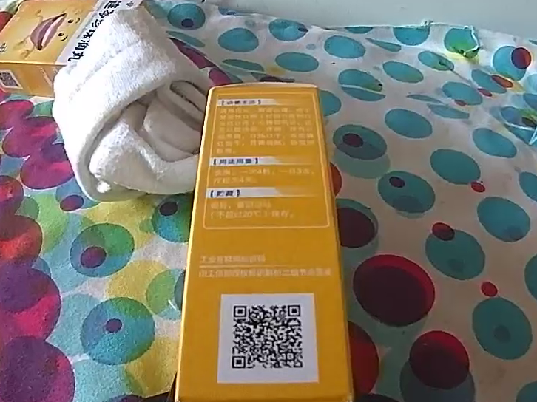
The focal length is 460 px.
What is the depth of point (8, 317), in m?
0.14
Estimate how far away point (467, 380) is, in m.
0.13
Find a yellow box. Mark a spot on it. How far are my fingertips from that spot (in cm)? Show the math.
Where the fingertips would meet: pixel (267, 369), depth: about 12.9 cm
Yellow box: pixel (265, 351), depth: about 7.7 cm
Forward = object depth - fingertip depth = 7.7 - 12.9 = -5.2 cm
Right of the fingertips: about -0.1 cm
Down from the fingertips: about -1.8 cm
Straight-line distance = sqrt(forward^2 + right^2 + down^2) = sqrt((-5.2)^2 + (-0.1)^2 + (-1.8)^2) = 5.5 cm
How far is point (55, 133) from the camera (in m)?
0.20
